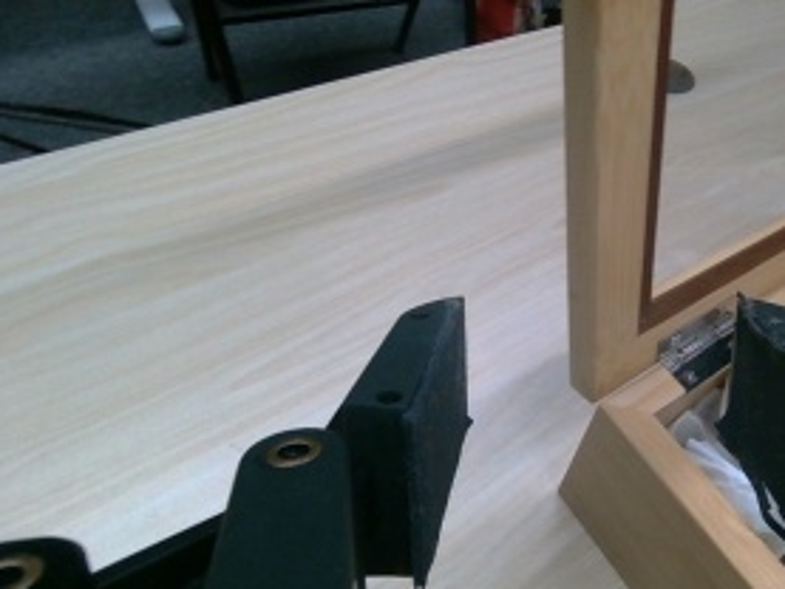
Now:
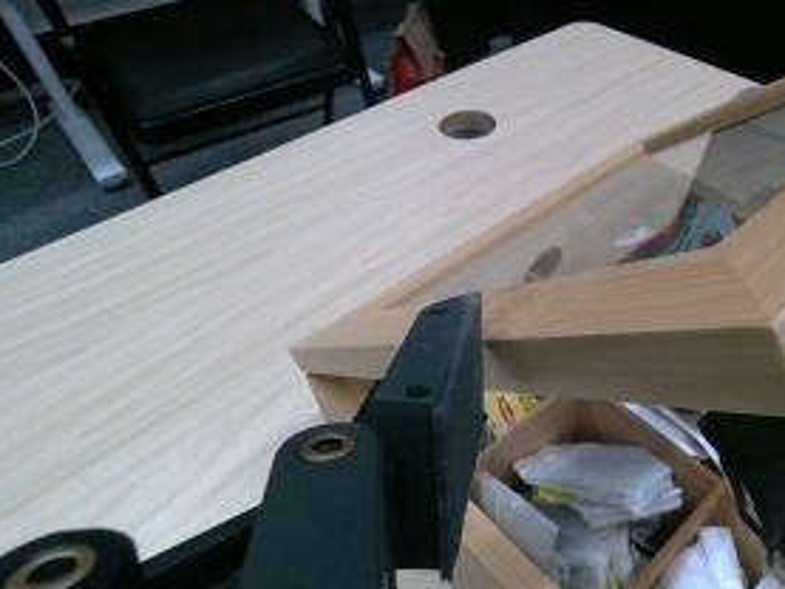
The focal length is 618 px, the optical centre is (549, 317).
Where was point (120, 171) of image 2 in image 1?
[176, 23]
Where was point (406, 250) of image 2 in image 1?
hidden
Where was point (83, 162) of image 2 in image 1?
[136, 6]
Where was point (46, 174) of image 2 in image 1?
[93, 9]
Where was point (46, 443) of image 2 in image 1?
[193, 388]
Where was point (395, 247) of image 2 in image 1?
hidden
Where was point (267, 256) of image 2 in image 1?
[445, 192]
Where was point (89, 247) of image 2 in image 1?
[230, 135]
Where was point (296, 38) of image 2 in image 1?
out of view
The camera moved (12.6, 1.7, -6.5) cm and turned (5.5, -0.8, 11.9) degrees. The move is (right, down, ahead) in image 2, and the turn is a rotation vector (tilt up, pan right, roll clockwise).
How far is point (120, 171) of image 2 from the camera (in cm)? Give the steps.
Match in image 1: (176, 23)
Lens distortion: small
Corrected for the turn = (176, 23) rotated by (-5.5, 0.8, -11.9) degrees = (156, 172)
Parallax in x = 156 - 120 = 36 px
Pixels from centre = 156 - 549 = -393 px
Depth = (focal length * move right - pixels from centre * move ahead) / parallax = (618 * 12.6 - (-393) * (-6.5)) / 36 = (7786.8 - 2554.5) / 36 = 5232.3 / 36 = 145.3 cm
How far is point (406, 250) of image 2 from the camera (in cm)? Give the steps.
Match in image 1: hidden, so can't triangulate
Depth ~ 41.6 cm
